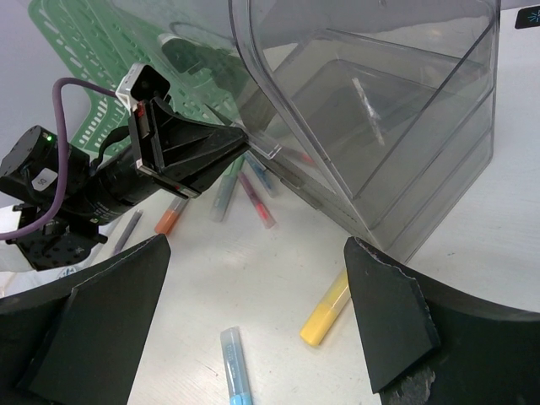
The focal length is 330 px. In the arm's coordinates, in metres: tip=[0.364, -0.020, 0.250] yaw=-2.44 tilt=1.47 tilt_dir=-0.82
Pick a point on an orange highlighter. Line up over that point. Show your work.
Orange highlighter: at (171, 215)
Spot straight below the gripper: (377, 338)
Error right in the image: about -0.294 m
Error up in the image: about 0.213 m
Image right, in the arm's axes = (cos(yaw), sin(yaw)) = (cos(-2.44), sin(-2.44)) = (-0.764, -0.645)
Image up, in the arm's axes = (-sin(yaw), cos(yaw)) = (0.645, -0.764)
Move = error right * image right + error up * image up = -0.294 * (-0.764, -0.645) + 0.213 * (0.645, -0.764) = (0.362, 0.027) m
Target = tip + move = (0.364, -0.020) + (0.362, 0.027) = (0.726, 0.007) m
Length of the move = sqrt(0.362^2 + 0.027^2) = 0.363 m
Lined up to begin with (within 0.02 m)? 0.363 >= 0.02, so no
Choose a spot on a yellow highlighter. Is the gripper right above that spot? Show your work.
Yellow highlighter: at (332, 303)
Spot straight below the gripper: (377, 338)
Error right in the image: about -0.037 m
Error up in the image: about 0.035 m
Image right, in the arm's axes = (cos(yaw), sin(yaw)) = (cos(-2.44), sin(-2.44)) = (-0.764, -0.645)
Image up, in the arm's axes = (-sin(yaw), cos(yaw)) = (0.645, -0.764)
Move = error right * image right + error up * image up = -0.037 * (-0.764, -0.645) + 0.035 * (0.645, -0.764) = (0.051, -0.003) m
Target = tip + move = (0.364, -0.020) + (0.051, -0.003) = (0.415, -0.023) m
Length of the move = sqrt(0.051^2 + (-0.003)^2) = 0.051 m
Lined up (within 0.02 m)? 0.051 >= 0.02, so no
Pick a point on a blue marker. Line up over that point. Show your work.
Blue marker: at (231, 345)
Spot straight below the gripper: (377, 338)
Error right in the image: about -0.167 m
Error up in the image: about 0.005 m (measured in the arm's xy plane; from this camera angle, the point appears below the landing spot)
Image right, in the arm's axes = (cos(yaw), sin(yaw)) = (cos(-2.44), sin(-2.44)) = (-0.764, -0.645)
Image up, in the arm's axes = (-sin(yaw), cos(yaw)) = (0.645, -0.764)
Move = error right * image right + error up * image up = -0.167 * (-0.764, -0.645) + 0.005 * (0.645, -0.764) = (0.131, 0.104) m
Target = tip + move = (0.364, -0.020) + (0.131, 0.104) = (0.495, 0.084) m
Length of the move = sqrt(0.131^2 + 0.104^2) = 0.167 m
Lined up to begin with (within 0.02 m)? 0.167 >= 0.02, so no
